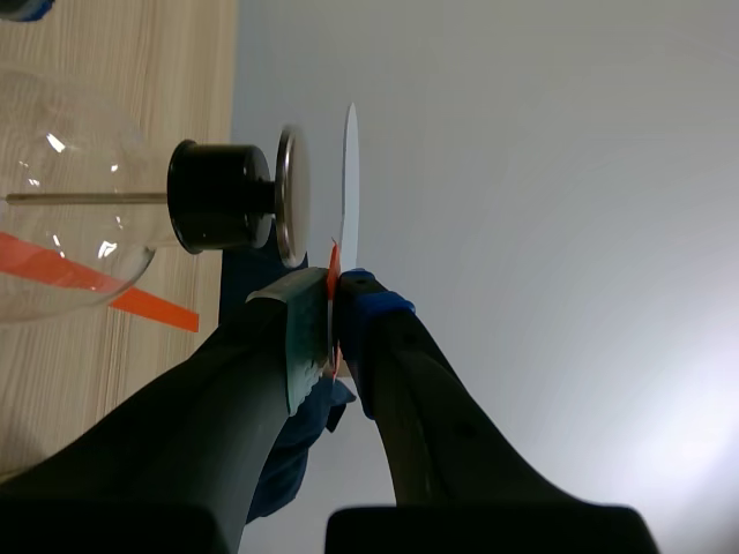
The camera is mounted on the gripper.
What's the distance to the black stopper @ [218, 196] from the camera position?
144 mm
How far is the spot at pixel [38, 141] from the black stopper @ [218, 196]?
174 mm
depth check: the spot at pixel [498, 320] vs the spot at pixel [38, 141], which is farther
the spot at pixel [498, 320]
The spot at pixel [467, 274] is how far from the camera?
1113 mm
